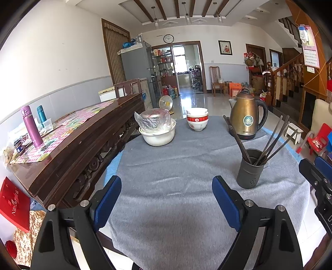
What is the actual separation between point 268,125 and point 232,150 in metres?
2.03

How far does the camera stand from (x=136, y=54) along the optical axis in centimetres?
231.4

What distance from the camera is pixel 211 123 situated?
72.4 cm

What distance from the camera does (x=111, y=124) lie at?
0.58 m

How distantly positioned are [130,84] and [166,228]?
164.6 cm

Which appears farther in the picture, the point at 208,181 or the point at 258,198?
the point at 208,181

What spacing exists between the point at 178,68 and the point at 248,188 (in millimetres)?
4804

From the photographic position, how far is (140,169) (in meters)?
0.47

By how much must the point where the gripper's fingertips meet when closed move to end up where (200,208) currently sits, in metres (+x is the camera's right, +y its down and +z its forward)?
(0.094, 0.141, 0.169)

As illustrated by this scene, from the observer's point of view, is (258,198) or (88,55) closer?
(258,198)

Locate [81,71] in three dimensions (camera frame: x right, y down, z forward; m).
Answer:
(-1.212, -1.015, 1.321)

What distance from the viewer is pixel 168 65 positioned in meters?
3.95

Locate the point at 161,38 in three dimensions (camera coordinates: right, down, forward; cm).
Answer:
(-15.3, -363.2, 336.2)

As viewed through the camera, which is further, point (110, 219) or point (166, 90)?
point (166, 90)

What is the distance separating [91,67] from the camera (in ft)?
5.04

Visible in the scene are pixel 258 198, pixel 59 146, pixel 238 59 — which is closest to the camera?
pixel 258 198

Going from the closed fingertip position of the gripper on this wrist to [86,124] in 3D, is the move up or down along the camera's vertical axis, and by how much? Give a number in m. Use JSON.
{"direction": "up", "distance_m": 0.113}

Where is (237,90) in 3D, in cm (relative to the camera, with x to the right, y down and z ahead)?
(233.9, -169.2, 342.1)

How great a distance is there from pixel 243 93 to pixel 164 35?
4.50 metres

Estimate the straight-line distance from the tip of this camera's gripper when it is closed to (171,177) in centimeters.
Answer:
30.1

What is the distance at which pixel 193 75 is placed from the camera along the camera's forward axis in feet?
13.98

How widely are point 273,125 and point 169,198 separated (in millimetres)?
2400

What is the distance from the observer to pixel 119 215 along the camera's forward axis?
1.017 feet

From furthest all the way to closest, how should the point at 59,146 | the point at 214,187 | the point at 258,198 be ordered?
the point at 59,146 → the point at 258,198 → the point at 214,187

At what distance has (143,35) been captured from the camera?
130.03 inches

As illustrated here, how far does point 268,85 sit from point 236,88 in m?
1.40

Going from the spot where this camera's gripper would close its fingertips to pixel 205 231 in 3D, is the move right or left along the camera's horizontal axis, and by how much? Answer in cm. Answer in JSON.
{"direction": "right", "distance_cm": 9.6}
